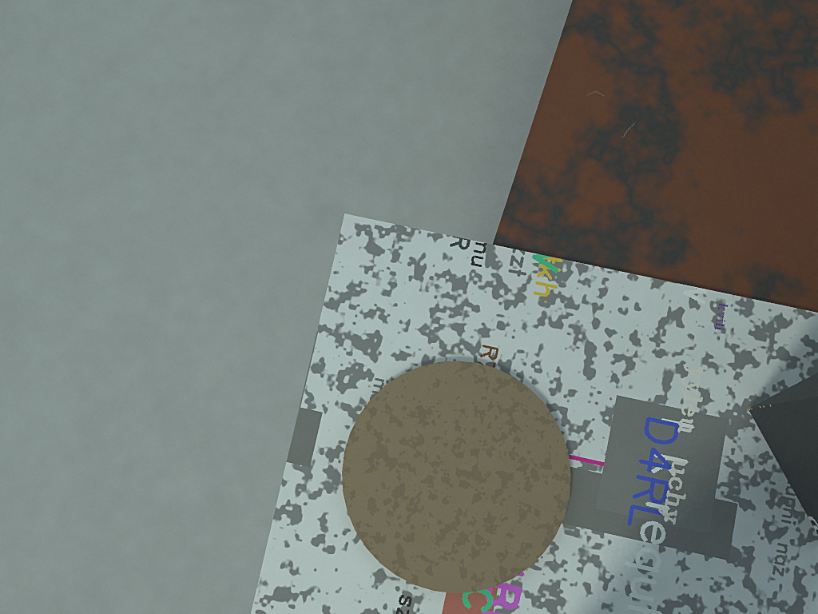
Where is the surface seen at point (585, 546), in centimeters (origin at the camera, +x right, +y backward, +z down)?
(6.7, -37.4, 9.1)

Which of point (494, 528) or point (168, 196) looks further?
point (168, 196)

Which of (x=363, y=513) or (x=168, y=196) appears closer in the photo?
(x=363, y=513)

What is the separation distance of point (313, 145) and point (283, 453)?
349mm

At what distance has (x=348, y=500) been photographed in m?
0.375

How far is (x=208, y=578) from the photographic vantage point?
3.444ft

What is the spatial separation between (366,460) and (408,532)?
0.032 metres

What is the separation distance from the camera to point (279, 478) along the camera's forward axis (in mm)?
1065

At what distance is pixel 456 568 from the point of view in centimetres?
37.0

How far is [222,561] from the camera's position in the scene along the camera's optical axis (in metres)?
1.052

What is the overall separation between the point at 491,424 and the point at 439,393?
0.91 inches

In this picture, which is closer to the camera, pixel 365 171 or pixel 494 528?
pixel 494 528

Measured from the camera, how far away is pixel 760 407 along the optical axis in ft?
1.205

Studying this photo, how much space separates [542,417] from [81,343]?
82.5 cm

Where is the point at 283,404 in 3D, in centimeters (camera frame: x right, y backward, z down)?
(-13.7, -107.8, 10.6)

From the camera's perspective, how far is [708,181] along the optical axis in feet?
1.308

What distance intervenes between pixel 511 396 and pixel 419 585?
7.9 cm

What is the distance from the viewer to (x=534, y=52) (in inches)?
44.75

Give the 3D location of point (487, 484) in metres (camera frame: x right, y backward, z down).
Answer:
(0.030, -0.375, 0.068)

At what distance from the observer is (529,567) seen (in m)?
0.370

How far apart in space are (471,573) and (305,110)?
0.839 metres
